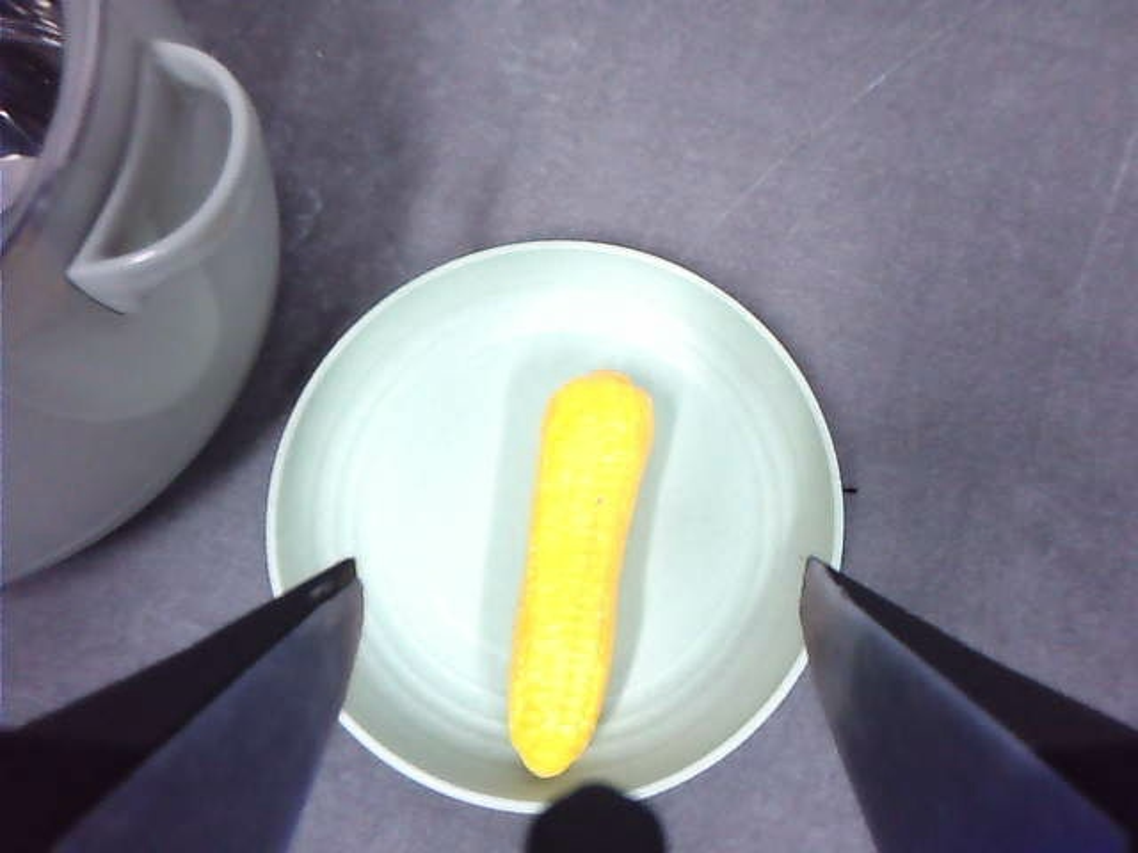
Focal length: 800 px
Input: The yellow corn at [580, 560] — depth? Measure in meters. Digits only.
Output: 0.260
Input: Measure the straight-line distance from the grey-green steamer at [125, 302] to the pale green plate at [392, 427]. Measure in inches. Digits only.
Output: 4.3
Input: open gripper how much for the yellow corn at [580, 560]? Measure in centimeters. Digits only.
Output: 3.2
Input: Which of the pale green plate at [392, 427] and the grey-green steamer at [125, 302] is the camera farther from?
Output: pale green plate
